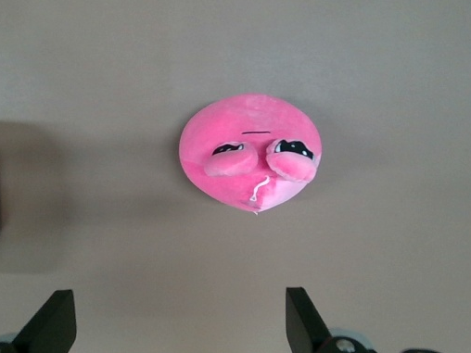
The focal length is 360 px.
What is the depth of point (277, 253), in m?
0.585
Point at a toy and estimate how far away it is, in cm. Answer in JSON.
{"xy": [250, 154], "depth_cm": 38.4}
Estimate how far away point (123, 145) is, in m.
0.566
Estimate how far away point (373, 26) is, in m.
0.522
